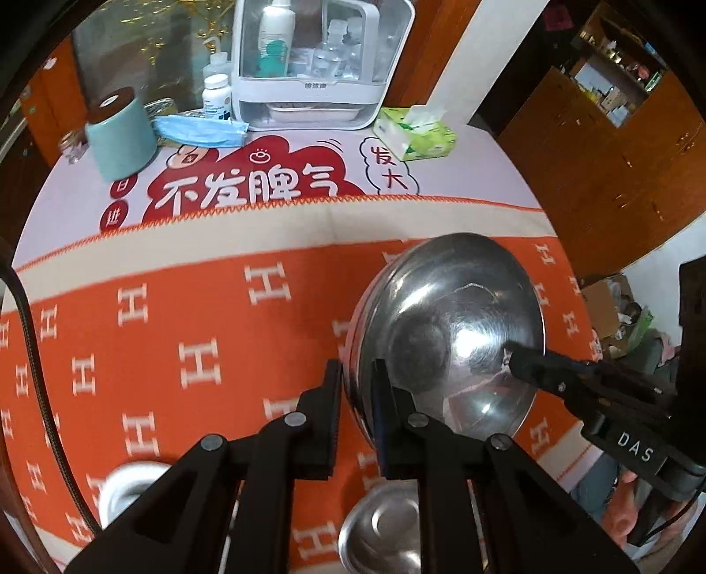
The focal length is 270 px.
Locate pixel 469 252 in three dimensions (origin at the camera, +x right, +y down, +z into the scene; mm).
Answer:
(64, -25, 135)

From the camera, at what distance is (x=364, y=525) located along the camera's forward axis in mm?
221

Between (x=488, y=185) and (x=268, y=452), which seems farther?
(x=488, y=185)

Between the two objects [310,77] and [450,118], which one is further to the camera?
[450,118]

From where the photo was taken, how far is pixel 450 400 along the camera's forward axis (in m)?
0.146

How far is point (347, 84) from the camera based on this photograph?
0.326 m

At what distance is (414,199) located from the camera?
1.328 feet

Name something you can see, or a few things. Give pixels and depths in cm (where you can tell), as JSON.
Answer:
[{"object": "white dish", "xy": [122, 490]}, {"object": "orange H-patterned cloth", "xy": [177, 318], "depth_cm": 25.9}]

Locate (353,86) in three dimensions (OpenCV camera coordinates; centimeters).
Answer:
(0.3, -33.4, 33.1)

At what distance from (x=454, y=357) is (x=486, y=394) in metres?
0.032

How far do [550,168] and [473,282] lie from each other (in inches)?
79.43

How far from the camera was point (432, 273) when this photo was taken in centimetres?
13.9

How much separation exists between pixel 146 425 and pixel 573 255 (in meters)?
2.122

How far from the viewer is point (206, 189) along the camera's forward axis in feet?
1.073

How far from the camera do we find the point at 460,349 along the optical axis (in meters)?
0.153

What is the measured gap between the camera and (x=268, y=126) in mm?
387

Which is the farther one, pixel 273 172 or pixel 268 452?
pixel 273 172

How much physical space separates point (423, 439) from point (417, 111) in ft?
1.608
